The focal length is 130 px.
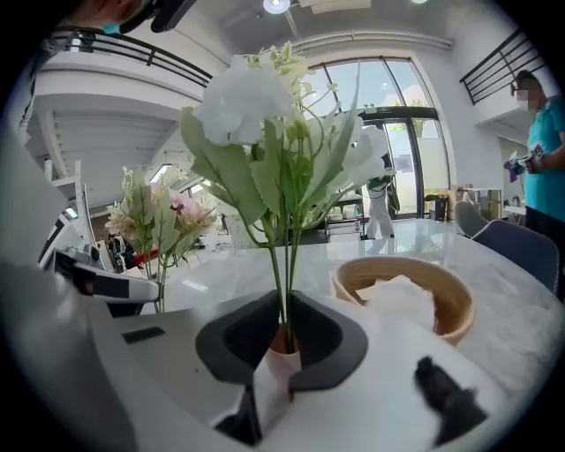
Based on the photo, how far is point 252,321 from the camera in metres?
0.068

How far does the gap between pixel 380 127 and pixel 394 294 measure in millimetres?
4303

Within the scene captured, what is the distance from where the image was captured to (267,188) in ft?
0.290

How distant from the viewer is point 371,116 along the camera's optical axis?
8.195 ft

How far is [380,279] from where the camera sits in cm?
23.8

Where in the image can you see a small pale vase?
[280, 359]

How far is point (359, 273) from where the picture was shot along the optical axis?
0.836ft

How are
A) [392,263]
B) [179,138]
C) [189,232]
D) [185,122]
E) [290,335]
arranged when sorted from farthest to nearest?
1. [179,138]
2. [392,263]
3. [189,232]
4. [290,335]
5. [185,122]

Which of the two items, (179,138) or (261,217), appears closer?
(261,217)

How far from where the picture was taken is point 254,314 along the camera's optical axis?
0.071 metres

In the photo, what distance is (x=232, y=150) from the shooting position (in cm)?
7.8

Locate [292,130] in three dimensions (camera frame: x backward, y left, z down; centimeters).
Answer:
(-7.9, -0.6, -6.5)

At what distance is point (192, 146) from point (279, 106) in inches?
2.48

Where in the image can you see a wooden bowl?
(446,299)

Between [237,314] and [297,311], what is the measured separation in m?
0.044

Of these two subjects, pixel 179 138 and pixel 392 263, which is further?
pixel 179 138

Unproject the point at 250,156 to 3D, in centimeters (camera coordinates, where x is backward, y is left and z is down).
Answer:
(-8.2, 2.2, -4.7)

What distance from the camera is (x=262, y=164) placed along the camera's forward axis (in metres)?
0.082
